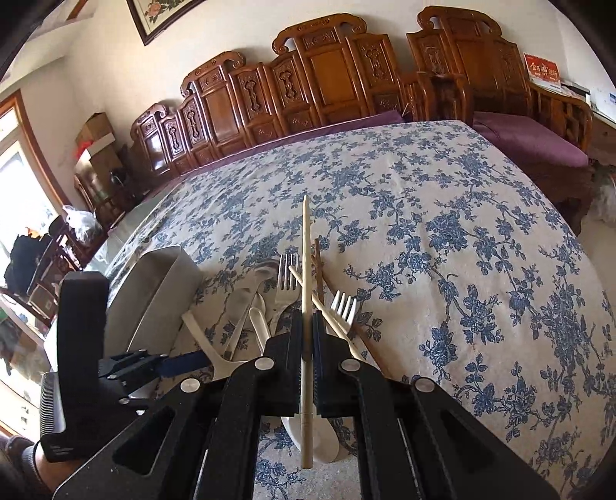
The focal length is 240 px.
### Please report the distance between the lens and point (308, 194). [m] Return JSON.
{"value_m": 0.374}

### Note to self: check how much farther point (155, 136) is from the camera than point (458, 215). [m] Return JSON.
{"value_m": 1.142}

### Let me know the depth of point (473, 233). [m] Return JSON.
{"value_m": 0.216}

### Along the viewing direction, how far away is point (269, 120) in m? Return JSON.
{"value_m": 1.173}

### Is point (280, 306) nearer to the camera than point (342, 130), or the other way round? Return JSON.
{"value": "point (280, 306)"}

### Tell me how far it is between point (280, 306) and point (458, 215). [m] Return JSON.
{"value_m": 0.234}

